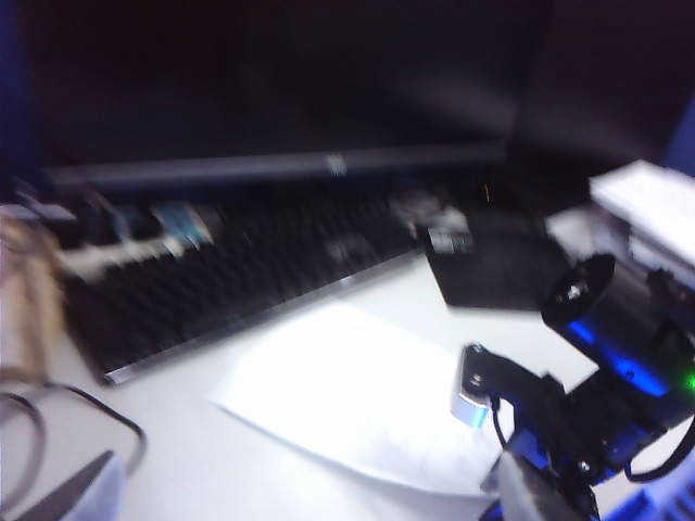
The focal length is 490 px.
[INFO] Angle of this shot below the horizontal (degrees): 35
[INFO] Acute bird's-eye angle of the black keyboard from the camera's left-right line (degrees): 40
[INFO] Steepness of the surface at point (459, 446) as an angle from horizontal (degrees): 1
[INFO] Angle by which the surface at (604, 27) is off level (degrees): 87
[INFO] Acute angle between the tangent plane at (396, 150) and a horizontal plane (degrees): 86
